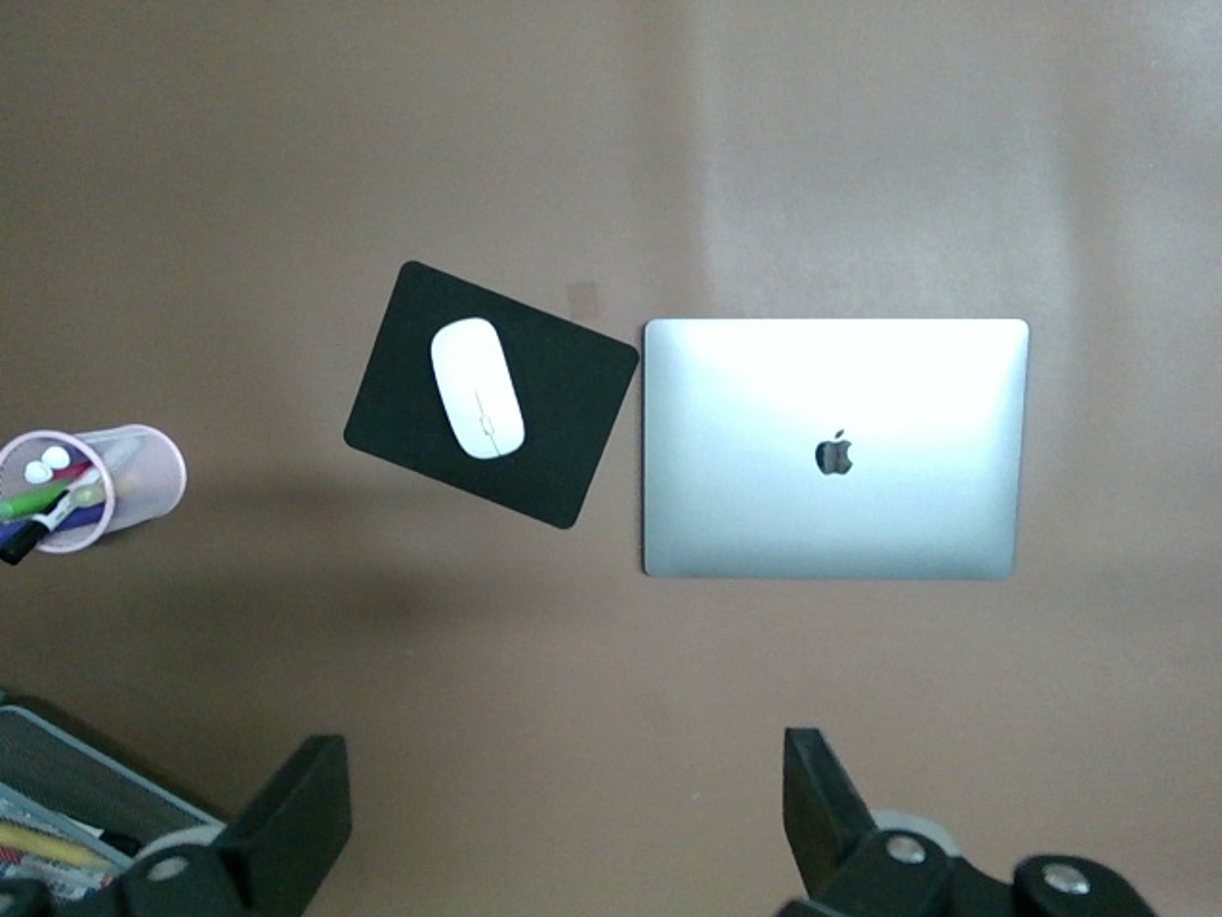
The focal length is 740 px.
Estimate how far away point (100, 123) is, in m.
0.59
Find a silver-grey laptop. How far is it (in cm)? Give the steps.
Location: (821, 447)
Endpoints: (644, 448), (1020, 448)
Apparent size = 1020 - 644 = 376 px
Physical size ~ 30.2 cm
Distance from the camera = focal length * physical size / apparent size = 740 * 30.2 / 376 = 59.4 cm
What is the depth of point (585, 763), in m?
0.65
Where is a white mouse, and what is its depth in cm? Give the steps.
Location: (468, 358)
Endpoints: (455, 321), (497, 454)
Apparent size = sqrt((497 - 455)**2 + (454 - 321)**2) = 139 px
Physical size ~ 11.1 cm
Distance from the camera = focal length * physical size / apparent size = 740 * 11.1 / 139 = 59.1 cm
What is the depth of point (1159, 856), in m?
0.64
